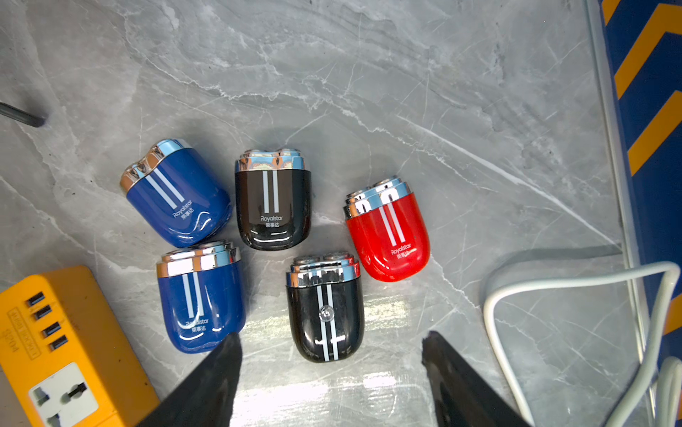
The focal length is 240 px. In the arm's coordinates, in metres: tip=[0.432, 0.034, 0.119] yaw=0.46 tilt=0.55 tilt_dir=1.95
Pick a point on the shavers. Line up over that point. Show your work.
Shavers: pixel (273, 207)
Spot straight below the gripper: (329, 295)
Gap right in the image ≈ -0.040 m
Gap up in the image ≈ 0.057 m
Image right, in the arm's axes = (cos(yaw), sin(yaw)) = (cos(0.46), sin(0.46)) = (0.896, 0.444)
Image up, in the arm's axes = (-sin(yaw), cos(yaw)) = (-0.444, 0.896)
Move = gap right × image right + gap up × image up = -0.040 × (0.896, 0.444) + 0.057 × (-0.444, 0.896) = (-0.061, 0.033) m
New position = tip + move = (0.432, 0.034) + (-0.061, 0.033) = (0.371, 0.067) m
Distance to move = √((-0.061)² + 0.033²) = 0.069 m
Lined up to begin with (within 0.02 m)? 0.069 ≥ 0.02, so no
